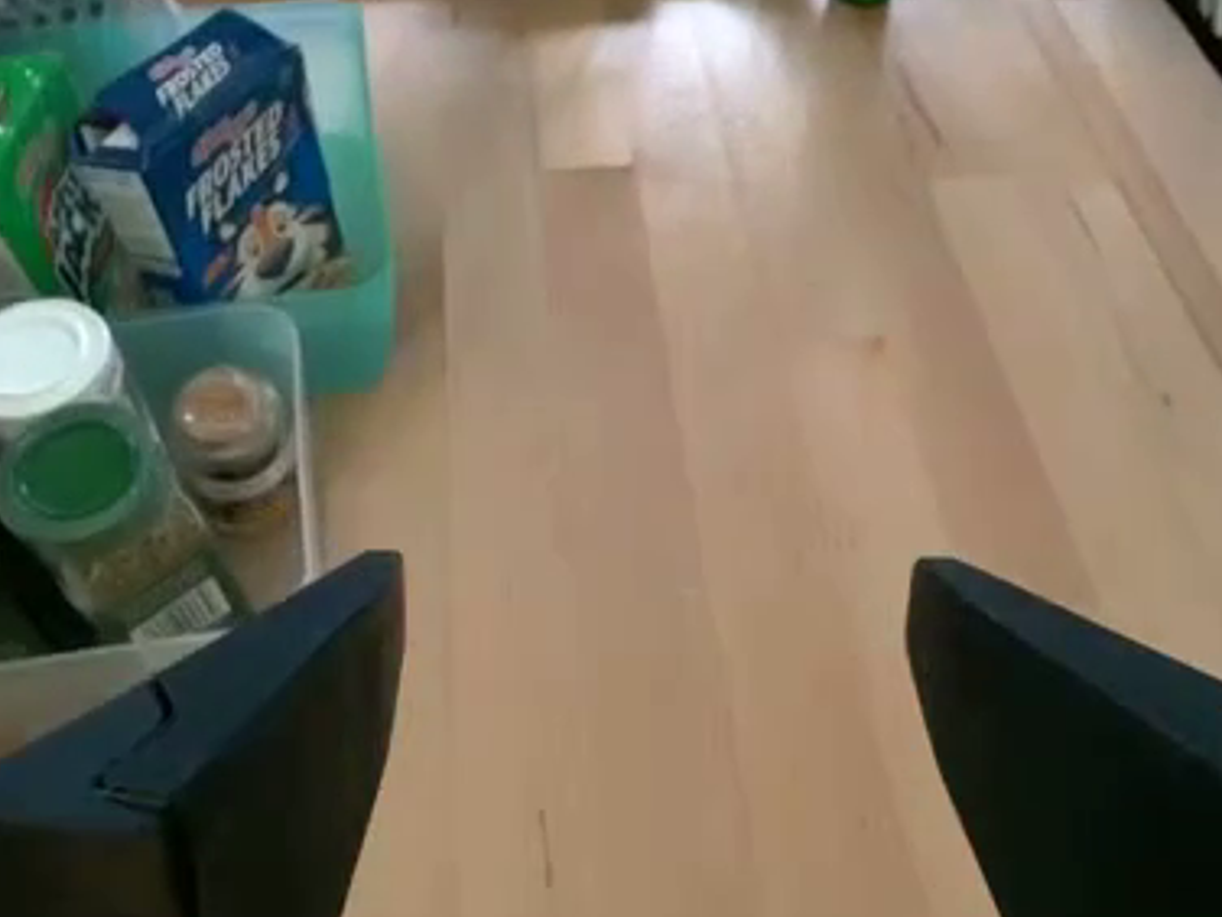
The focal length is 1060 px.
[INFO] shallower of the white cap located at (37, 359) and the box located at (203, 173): The white cap.
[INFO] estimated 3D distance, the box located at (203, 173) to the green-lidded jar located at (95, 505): 13.5 centimetres.
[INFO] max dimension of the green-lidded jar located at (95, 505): 7.4 centimetres.
